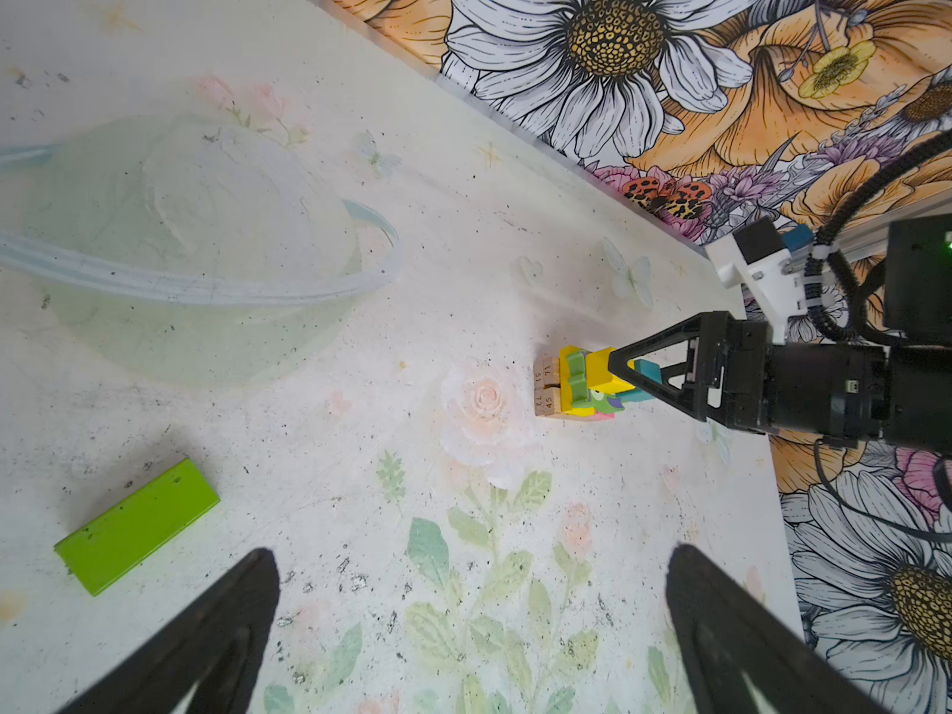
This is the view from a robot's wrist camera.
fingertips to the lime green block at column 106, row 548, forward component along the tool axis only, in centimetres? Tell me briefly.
About 7.3 cm along the axis.
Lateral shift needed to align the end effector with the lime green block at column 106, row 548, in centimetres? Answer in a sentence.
It's 17.8 cm left.
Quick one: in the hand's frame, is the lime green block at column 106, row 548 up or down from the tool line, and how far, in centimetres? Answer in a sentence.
Move 8.3 cm down.
